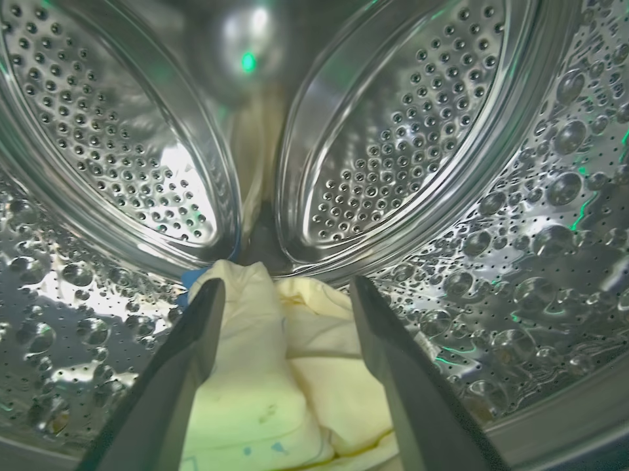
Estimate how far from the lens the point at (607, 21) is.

approximately 9.0 inches

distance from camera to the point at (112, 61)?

approximately 10.7 inches

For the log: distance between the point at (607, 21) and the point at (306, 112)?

approximately 8.7 inches

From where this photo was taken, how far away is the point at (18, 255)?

approximately 9.6 inches

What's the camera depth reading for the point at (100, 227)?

approximately 12.9 inches

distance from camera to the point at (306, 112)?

approximately 12.2 inches

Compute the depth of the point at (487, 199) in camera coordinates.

approximately 12.0 inches

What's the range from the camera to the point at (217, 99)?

approximately 11.6 inches

